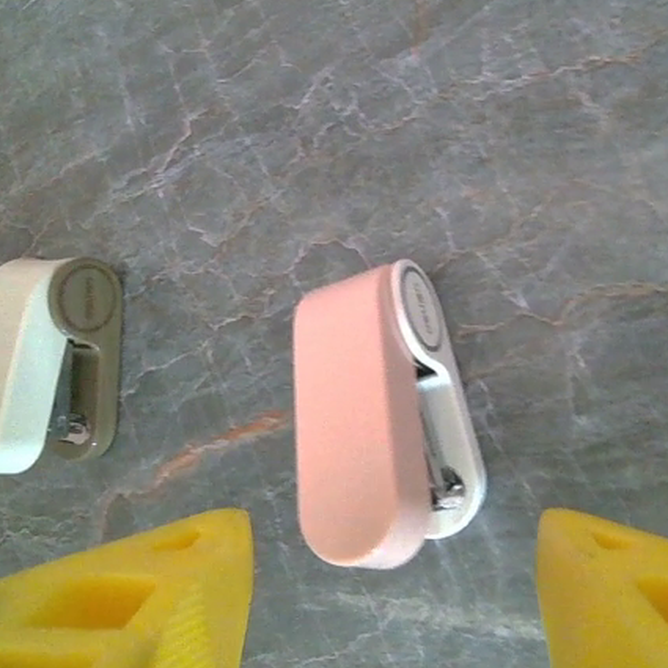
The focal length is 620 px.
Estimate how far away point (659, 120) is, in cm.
13.8
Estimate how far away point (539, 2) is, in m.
0.149
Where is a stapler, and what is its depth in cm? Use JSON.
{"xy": [374, 423], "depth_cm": 11.8}
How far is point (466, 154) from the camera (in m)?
0.156
